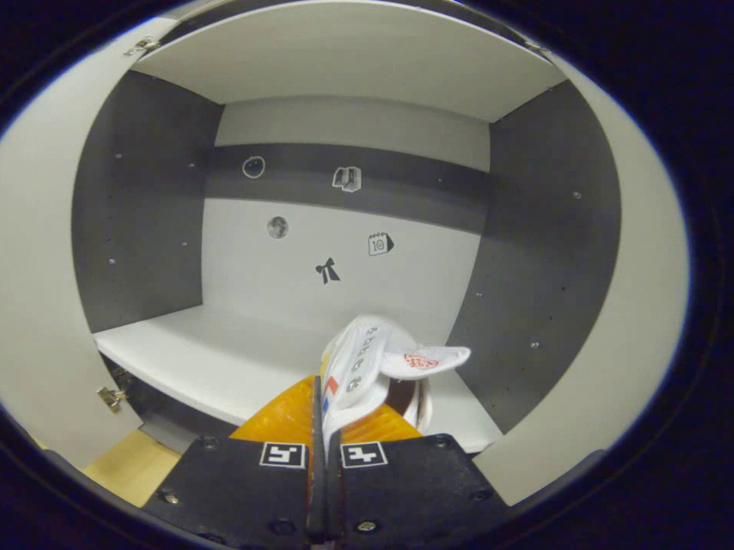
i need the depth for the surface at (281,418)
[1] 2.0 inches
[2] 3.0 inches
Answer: [2]
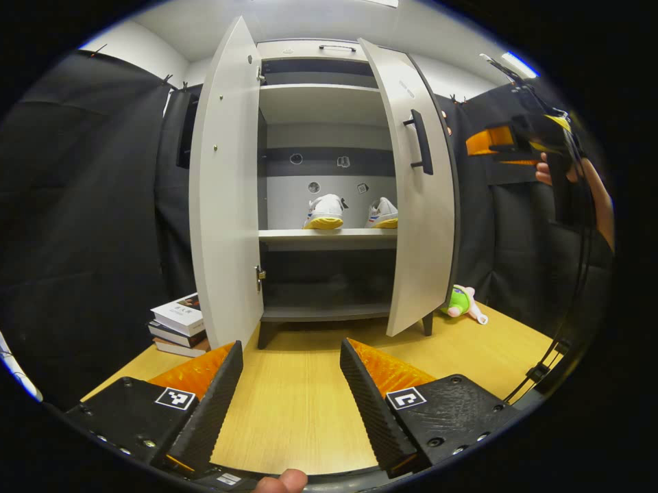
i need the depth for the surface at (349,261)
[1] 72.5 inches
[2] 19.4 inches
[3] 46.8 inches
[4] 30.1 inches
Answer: [4]
